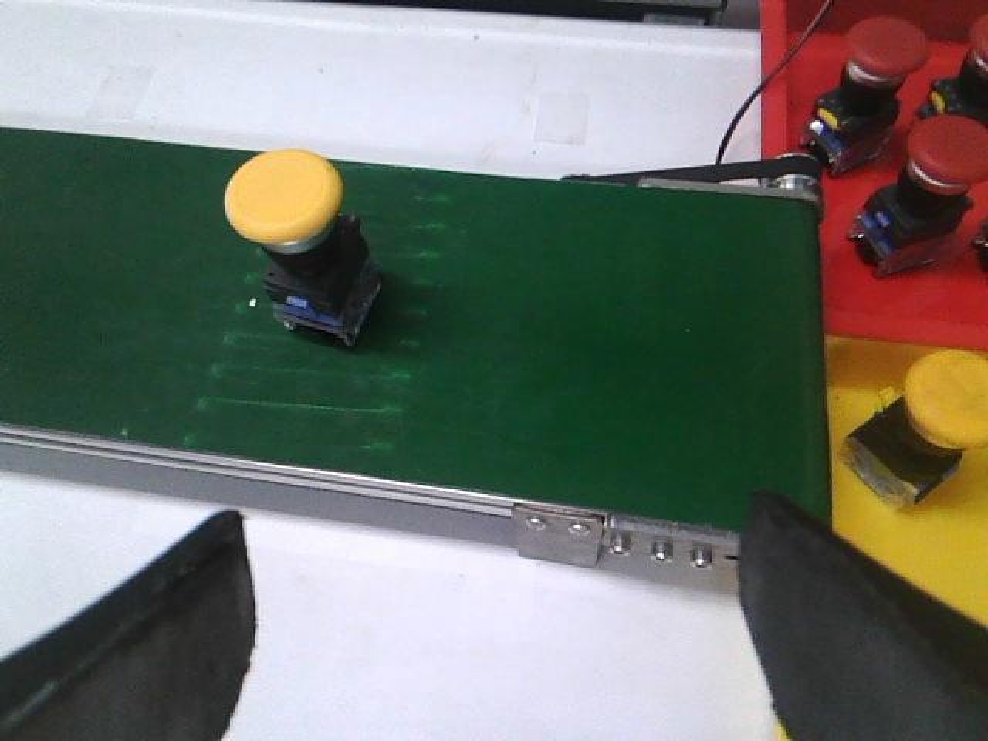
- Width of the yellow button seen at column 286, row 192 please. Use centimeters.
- 3.7 cm
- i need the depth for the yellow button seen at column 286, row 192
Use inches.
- 9.7 in
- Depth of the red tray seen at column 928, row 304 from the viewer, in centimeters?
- 37.0 cm
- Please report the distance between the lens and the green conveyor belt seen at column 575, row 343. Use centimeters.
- 29.9 cm
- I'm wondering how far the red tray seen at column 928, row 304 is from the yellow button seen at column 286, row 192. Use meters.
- 0.305 m
